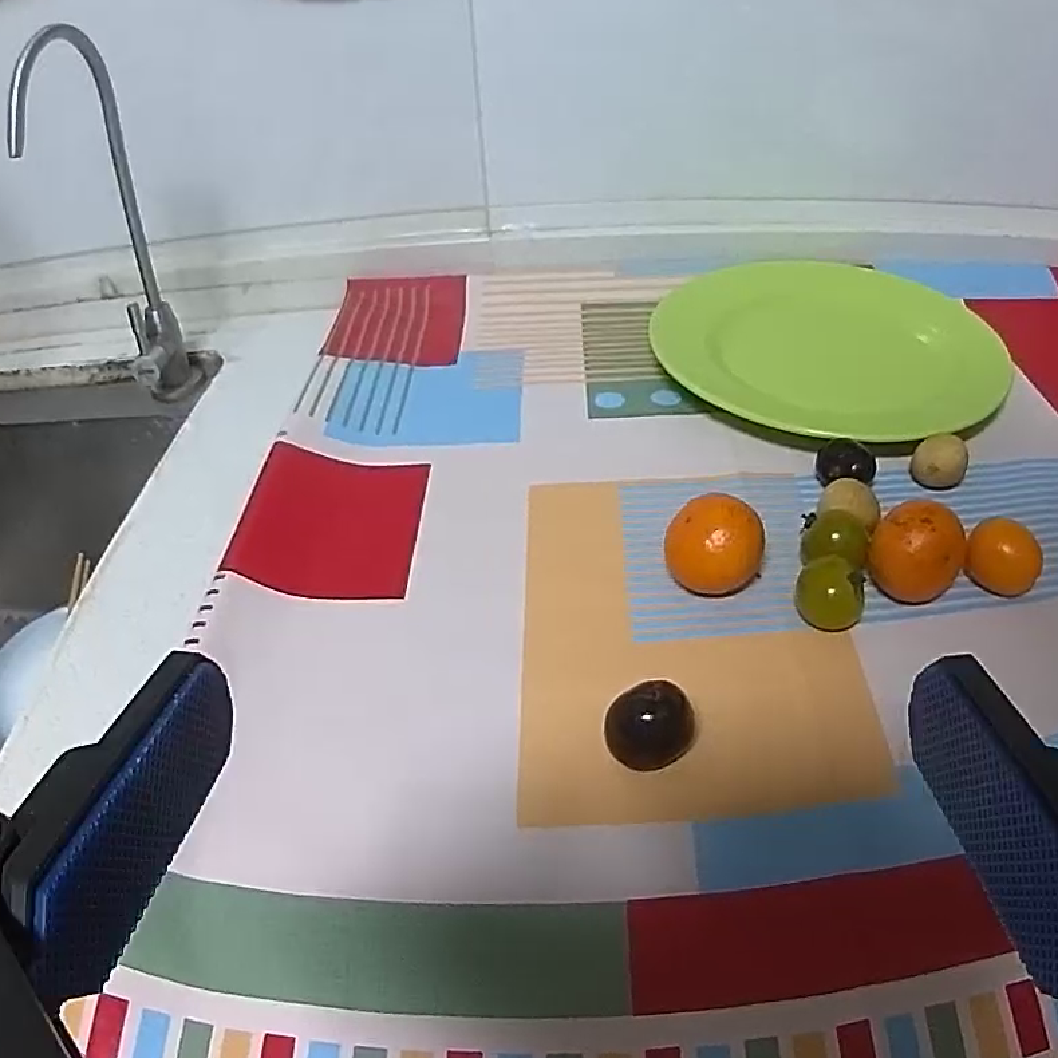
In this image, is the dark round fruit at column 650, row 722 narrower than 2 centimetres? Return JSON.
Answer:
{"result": false}
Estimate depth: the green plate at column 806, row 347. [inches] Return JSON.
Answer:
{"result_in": 19.2}
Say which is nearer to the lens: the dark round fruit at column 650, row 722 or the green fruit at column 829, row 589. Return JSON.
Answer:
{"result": "dark round fruit"}
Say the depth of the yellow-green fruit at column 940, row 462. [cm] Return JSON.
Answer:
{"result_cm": 36.3}
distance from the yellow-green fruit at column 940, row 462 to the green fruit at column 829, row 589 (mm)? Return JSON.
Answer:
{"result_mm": 112}
